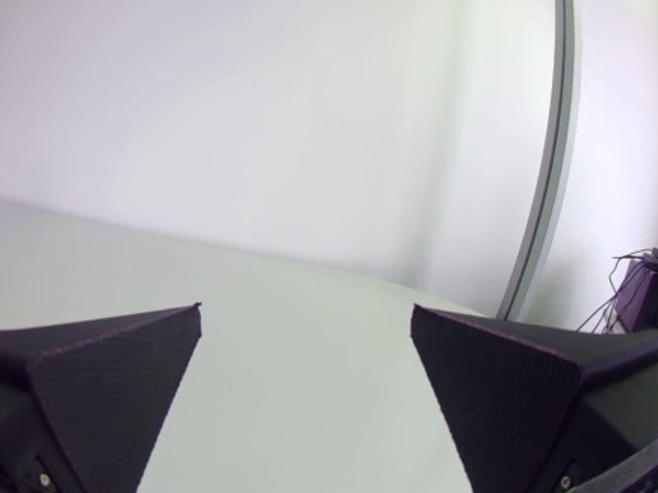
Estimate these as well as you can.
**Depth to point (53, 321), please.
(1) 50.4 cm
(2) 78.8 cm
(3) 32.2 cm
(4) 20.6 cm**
3

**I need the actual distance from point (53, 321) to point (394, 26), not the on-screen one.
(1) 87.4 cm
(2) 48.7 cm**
1

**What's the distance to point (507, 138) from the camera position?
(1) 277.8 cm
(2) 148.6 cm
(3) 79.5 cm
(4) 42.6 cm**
3

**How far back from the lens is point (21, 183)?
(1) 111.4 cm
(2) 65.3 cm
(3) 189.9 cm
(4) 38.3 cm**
2

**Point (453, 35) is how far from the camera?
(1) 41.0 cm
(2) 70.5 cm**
2

